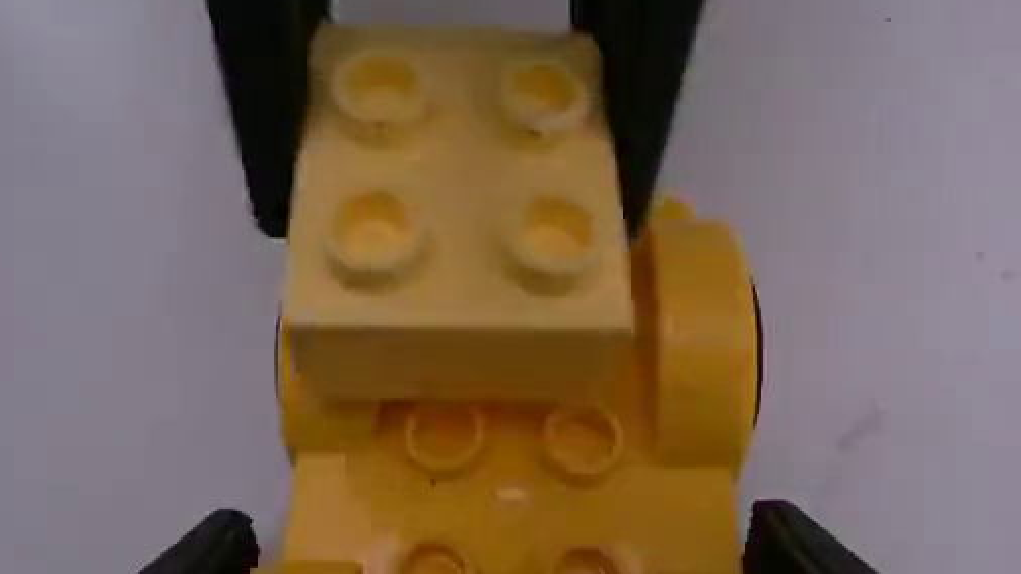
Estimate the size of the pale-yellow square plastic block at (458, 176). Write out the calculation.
Physical size ≈ 3.9 cm
Edges: (458, 33), (458, 398)
Size in the image = 398 − 33 = 365 px
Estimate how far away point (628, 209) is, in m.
0.086
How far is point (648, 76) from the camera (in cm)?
7.9
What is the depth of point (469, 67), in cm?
8.4
